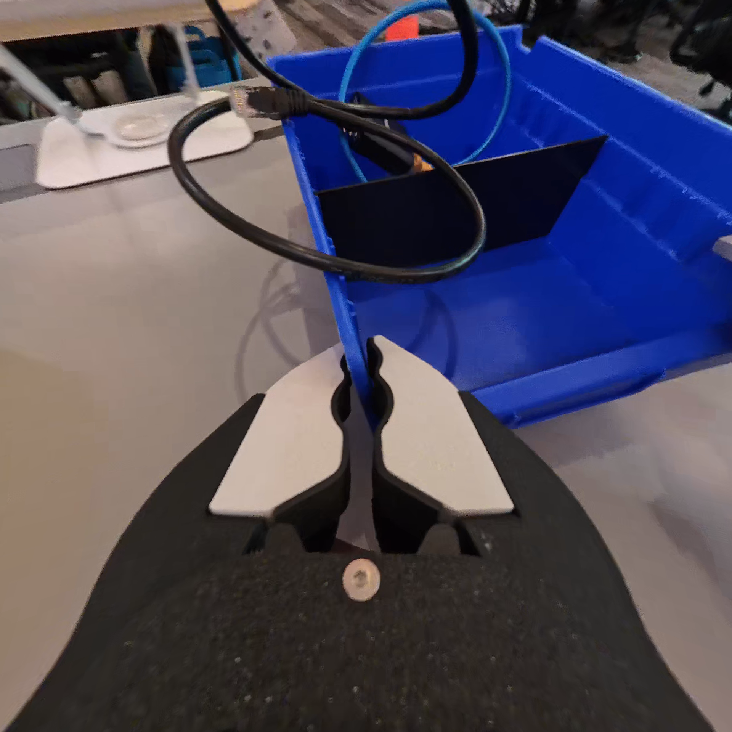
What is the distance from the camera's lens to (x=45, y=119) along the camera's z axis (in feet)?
1.278

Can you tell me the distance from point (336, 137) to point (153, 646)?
12.90 inches

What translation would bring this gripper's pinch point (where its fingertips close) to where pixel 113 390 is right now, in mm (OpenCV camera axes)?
(-169, 27, 64)

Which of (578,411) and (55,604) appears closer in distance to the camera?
(55,604)

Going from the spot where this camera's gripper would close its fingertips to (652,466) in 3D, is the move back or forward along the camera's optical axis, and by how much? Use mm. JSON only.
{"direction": "forward", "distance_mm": 41}

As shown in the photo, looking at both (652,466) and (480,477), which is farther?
(652,466)

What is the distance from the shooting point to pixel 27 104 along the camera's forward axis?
1.725 meters

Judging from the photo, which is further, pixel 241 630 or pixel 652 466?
pixel 652 466

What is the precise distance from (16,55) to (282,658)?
6.314 ft

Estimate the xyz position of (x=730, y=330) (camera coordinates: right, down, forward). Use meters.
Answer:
(0.175, -0.017, 0.147)

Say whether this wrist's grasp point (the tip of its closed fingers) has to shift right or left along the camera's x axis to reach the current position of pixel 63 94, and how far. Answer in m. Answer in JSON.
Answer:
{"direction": "left", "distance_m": 1.345}

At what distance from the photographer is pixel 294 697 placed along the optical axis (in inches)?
1.50

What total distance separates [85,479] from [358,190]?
0.234m

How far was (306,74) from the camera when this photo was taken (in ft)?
0.782

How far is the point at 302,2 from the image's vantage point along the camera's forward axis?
284.7 cm

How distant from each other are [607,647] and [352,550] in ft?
0.460

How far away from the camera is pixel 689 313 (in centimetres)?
17.7

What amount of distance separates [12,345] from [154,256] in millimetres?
118

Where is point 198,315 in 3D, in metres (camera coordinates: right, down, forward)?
(-0.131, -0.039, 0.239)

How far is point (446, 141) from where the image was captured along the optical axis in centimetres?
30.1

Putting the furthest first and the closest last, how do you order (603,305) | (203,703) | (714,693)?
(603,305) → (714,693) → (203,703)

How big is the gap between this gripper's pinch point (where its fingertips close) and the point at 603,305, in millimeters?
195

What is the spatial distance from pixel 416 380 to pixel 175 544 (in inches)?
2.90

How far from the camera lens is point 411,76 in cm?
26.1

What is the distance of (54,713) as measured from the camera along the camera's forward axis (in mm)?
39

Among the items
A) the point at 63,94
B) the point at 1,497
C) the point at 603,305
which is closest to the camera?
the point at 1,497

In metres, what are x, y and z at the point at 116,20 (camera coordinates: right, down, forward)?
(-0.193, -0.268, 0.238)
